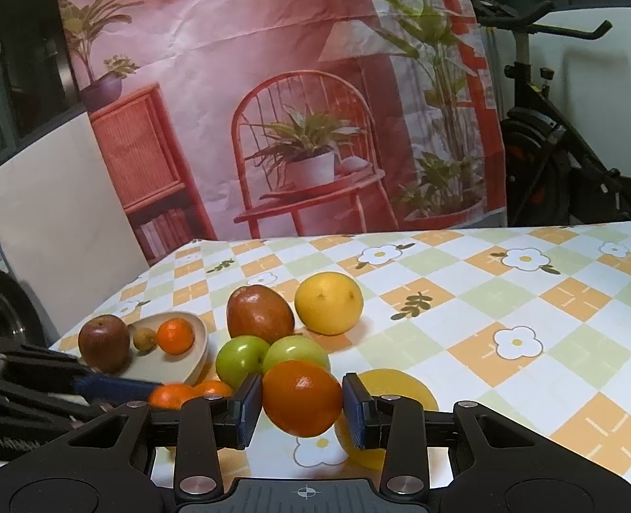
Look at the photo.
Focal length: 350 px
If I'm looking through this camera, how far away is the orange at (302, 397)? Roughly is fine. In camera coordinates, the orange at (302, 397) has a depth of 5 in.
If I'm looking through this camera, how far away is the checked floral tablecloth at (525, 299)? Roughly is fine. In camera coordinates, the checked floral tablecloth at (525, 299) has a depth of 11 in.
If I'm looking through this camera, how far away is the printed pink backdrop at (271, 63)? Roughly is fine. In camera coordinates, the printed pink backdrop at (271, 63) has a depth of 33 in.
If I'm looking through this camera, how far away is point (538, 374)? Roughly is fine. In camera coordinates, point (538, 374) has a depth of 8 in.
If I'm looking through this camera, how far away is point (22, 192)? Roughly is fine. In camera coordinates, point (22, 192) has a depth of 38 in.
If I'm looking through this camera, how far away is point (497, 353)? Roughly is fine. In camera coordinates, point (497, 353) has a depth of 9 in.
